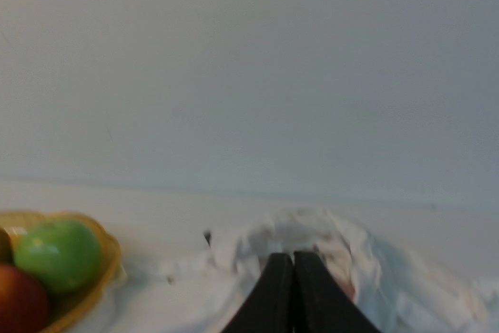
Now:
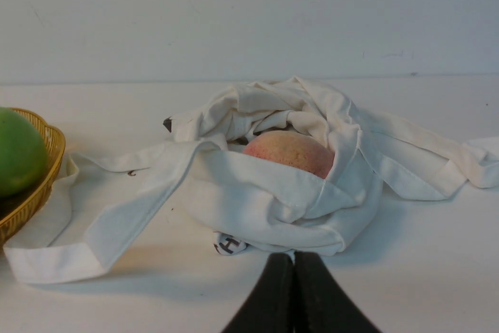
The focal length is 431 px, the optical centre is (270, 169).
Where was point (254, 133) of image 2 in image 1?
hidden
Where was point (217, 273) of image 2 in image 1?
out of view
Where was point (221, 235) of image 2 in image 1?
out of view
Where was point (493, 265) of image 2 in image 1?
out of view
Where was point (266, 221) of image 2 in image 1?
out of view
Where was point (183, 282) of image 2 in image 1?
out of view
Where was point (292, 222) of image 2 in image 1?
out of view
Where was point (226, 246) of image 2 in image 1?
out of view
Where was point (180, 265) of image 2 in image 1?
out of view
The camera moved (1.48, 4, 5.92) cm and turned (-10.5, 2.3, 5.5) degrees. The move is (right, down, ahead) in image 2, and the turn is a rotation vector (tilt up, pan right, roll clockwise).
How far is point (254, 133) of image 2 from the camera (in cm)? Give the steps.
Match in image 1: hidden, so can't triangulate
Estimated depth ≈ 43.9 cm
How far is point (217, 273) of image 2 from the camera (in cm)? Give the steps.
Match in image 1: out of view, so can't triangulate
Estimated depth ≈ 31.9 cm
